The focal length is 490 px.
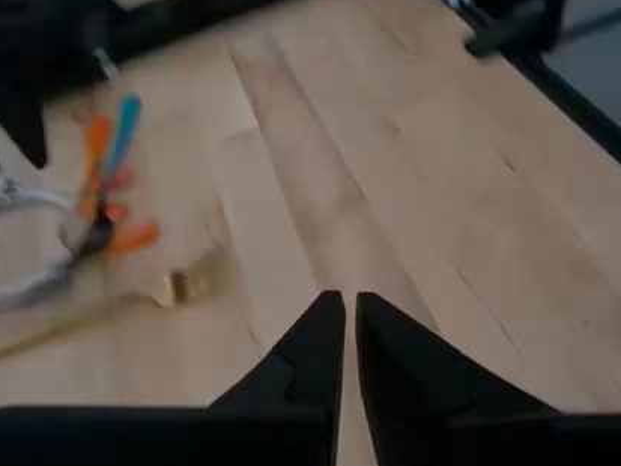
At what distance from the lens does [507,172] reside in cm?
31.2

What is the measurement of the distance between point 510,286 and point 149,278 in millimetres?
222

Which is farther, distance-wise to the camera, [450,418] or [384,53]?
[384,53]

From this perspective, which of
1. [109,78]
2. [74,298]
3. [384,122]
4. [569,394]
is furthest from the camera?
[109,78]

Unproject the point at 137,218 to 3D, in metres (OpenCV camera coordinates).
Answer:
(-0.126, -0.010, 0.354)

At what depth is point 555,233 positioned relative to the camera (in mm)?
280

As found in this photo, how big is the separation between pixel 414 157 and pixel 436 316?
0.12 m

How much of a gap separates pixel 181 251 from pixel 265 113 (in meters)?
0.14

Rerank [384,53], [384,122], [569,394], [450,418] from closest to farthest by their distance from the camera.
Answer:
[450,418]
[569,394]
[384,122]
[384,53]

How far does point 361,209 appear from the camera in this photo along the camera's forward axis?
31.8 centimetres

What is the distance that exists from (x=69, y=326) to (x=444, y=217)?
0.25 meters

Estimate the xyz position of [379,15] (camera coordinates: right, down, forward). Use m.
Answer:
(0.063, -0.198, 0.443)

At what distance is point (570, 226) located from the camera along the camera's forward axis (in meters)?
0.28

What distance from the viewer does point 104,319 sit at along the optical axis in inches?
12.14

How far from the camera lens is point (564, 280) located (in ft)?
0.86

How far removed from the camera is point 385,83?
1.267 feet

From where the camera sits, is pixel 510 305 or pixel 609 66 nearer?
pixel 510 305

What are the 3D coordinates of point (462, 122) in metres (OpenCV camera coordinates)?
(0.108, -0.079, 0.345)

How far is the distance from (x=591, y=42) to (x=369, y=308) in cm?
185.0

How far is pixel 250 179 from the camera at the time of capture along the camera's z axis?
0.35m

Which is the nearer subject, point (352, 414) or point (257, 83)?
point (352, 414)

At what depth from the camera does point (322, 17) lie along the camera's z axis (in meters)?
0.46

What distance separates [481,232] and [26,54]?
0.854ft
